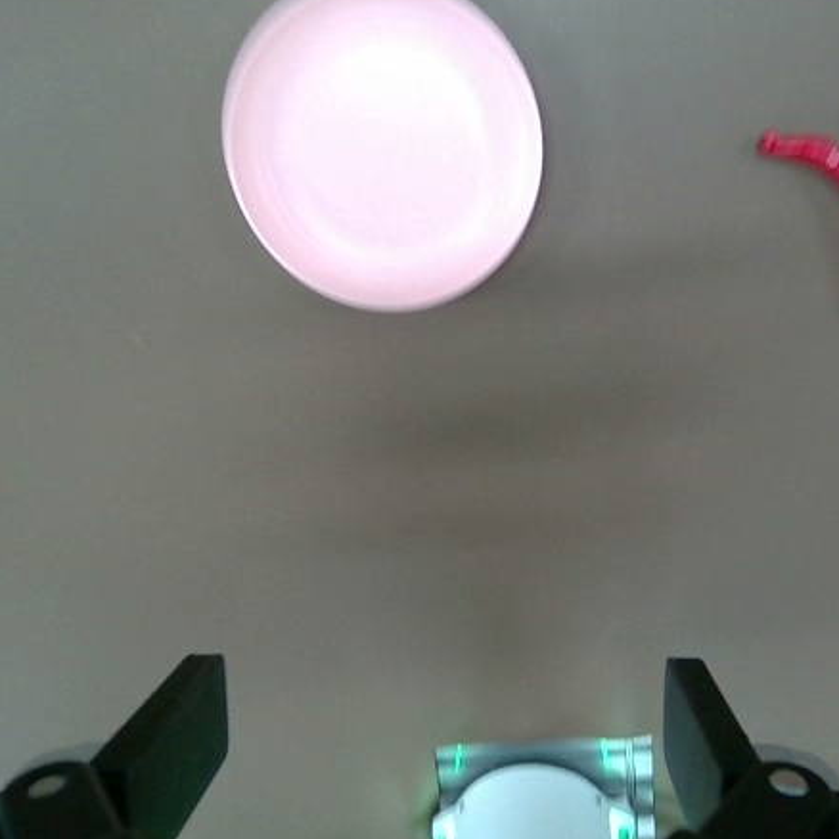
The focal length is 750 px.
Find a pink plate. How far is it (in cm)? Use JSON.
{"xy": [384, 136], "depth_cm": 46.9}
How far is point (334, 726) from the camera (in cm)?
65.6
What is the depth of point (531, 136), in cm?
45.4
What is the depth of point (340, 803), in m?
0.687
